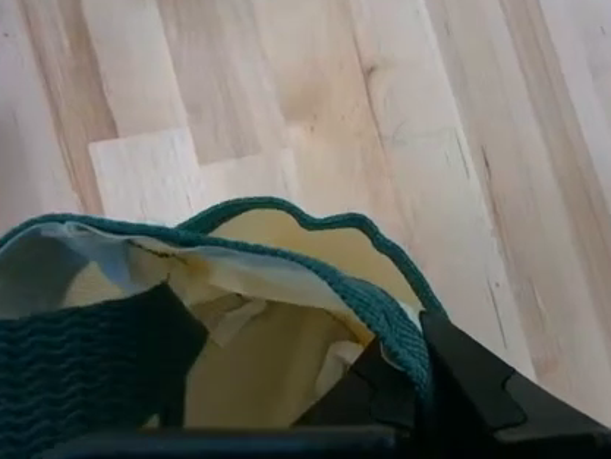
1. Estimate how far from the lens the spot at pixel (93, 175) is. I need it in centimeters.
22.4 cm
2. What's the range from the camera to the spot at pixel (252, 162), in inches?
9.1 in
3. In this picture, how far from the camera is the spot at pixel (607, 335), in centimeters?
23.1 cm
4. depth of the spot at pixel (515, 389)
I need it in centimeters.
6.4 cm
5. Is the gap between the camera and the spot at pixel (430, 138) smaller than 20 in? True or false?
True
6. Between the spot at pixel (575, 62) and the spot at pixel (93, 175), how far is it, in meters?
0.259 m
